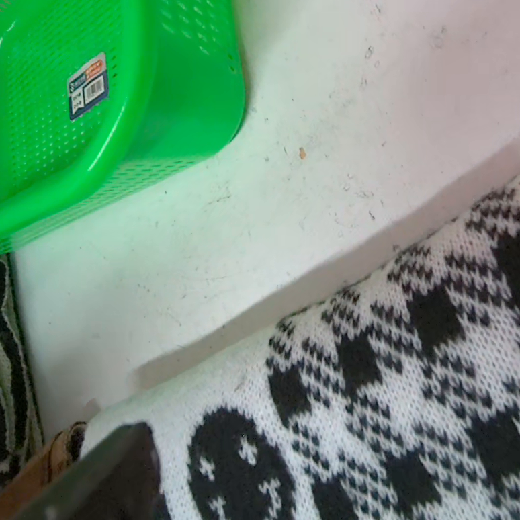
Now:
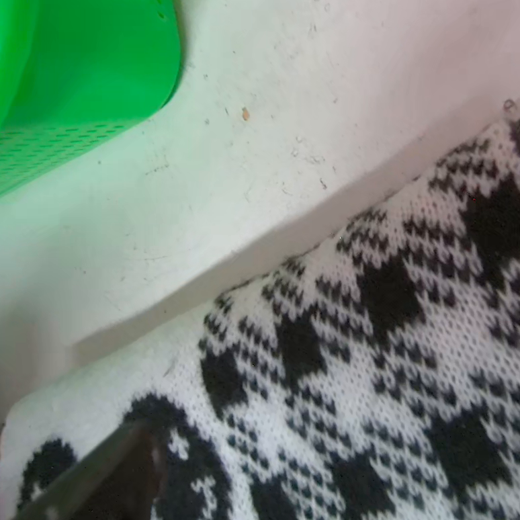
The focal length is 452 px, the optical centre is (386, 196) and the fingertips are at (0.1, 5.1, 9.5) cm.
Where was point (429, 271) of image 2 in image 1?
[468, 296]
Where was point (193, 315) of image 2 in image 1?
[258, 337]
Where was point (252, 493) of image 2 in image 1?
[313, 492]
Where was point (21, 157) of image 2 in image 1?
[109, 188]
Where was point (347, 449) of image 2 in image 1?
[400, 448]
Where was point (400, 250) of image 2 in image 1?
[443, 280]
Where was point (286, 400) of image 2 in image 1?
[346, 407]
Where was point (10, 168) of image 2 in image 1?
[96, 197]
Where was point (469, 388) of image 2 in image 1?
[503, 393]
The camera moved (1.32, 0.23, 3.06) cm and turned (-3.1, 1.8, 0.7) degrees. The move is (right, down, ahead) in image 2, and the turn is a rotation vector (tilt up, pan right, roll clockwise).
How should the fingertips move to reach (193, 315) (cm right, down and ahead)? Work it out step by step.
Match in image 1: (258, 337)
Lens distortion: small
With the camera's turn undone = (258, 337) rotated by (3.1, -1.8, -0.7) degrees = (246, 313)
Parallax in x = 246 − 193 = 53 px
Pixels from centre = 246 − 386 = -140 px
Depth = (focal length × move right − pixels from centre × move ahead) ÷ parallax = (452 × 1.32 − (-140) × 3.06) ÷ 53 = (596.64 − (-428.4)) ÷ 53 = 1025.04 ÷ 53 = 19.3 cm
Right of the camera ≈ -8.2 cm
Down from the camera ≈ 4.7 cm
From the fingertips = (right, down, depth) − fingertips = (-8.2, 4.7, 19.3) − (0.1, 5.1, 9.5) = (-8.3, -0.4, 9.8) cm
Is that point where the fingertips would close? no
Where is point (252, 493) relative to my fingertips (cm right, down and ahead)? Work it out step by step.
Match in image 1: (313, 492)
Lens distortion: small
With the camera's turn undone = (313, 492) rotated by (3.1, -1.8, -0.7) degrees = (304, 461)
Parallax in x = 304 − 252 = 52 px
Pixels from centre = 304 − 386 = -82 px
Depth = (focal length × move right − pixels from centre × move ahead) ÷ parallax = (452 × 1.32 − (-82) × 3.06) ÷ 52 = (596.64 − (-250.92)) ÷ 52 = 847.56 ÷ 52 = 16.3 cm
Right of the camera ≈ -4.8 cm
Down from the camera ≈ 10.0 cm
From the fingertips = (right, down, depth) − fingertips = (-4.8, 10.0, 16.3) − (0.1, 5.1, 9.5) = (-4.9, 4.9, 6.8) cm
Is that point where the fingertips would close? no
